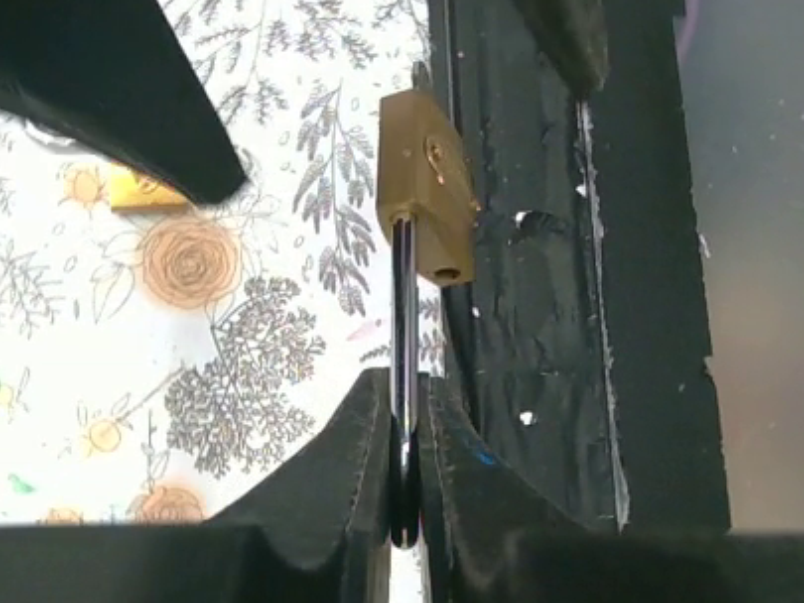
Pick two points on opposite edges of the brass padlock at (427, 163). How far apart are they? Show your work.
Physical span ≈ 3.5 cm
Endpoints: (427, 94), (427, 278)
Span in the image = 278 - 94 = 184 px
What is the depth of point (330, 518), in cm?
8.0
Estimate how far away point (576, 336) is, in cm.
35.9
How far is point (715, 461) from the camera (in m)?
0.36
